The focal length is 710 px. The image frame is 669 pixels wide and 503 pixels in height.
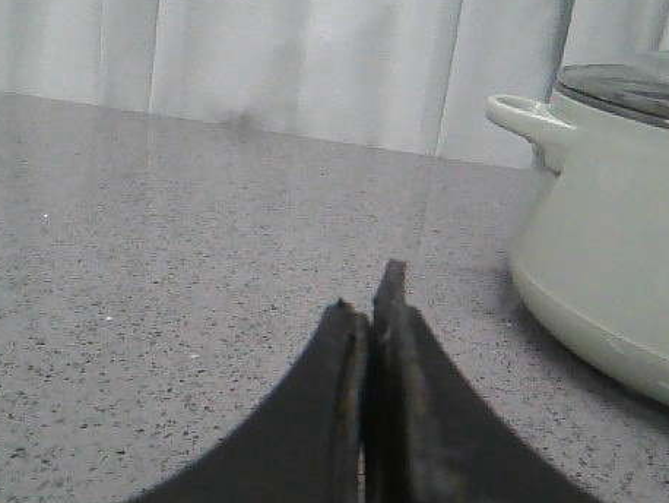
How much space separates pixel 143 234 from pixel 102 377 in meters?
0.166

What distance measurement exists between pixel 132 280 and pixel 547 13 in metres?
0.529

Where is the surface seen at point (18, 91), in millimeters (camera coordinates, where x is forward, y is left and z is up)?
(787, 339, 173)

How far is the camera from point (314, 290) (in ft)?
1.364

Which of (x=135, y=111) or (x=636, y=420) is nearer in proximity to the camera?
(x=636, y=420)

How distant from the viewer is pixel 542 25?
72.4 centimetres

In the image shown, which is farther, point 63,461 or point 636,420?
point 636,420

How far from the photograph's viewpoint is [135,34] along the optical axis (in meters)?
0.753

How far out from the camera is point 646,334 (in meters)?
0.309

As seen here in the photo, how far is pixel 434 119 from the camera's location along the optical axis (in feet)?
2.516

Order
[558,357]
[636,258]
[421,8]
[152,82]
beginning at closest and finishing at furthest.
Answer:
[636,258]
[558,357]
[421,8]
[152,82]

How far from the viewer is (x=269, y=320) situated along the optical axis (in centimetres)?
37.3

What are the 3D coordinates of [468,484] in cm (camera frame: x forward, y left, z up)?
(6.4, -1.2, -2.0)

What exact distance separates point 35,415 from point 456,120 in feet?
1.891

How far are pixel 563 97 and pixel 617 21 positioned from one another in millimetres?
425

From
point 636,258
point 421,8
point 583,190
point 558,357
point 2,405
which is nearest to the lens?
point 2,405

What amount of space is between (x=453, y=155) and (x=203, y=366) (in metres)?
0.516

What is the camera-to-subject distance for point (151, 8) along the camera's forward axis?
0.742 m

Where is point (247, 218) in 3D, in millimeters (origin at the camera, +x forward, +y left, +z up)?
(516, 62, 24)

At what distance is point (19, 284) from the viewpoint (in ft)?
1.250

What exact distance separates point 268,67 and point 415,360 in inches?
27.64

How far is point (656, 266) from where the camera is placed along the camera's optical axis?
11.86 inches

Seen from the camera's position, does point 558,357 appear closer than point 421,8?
Yes
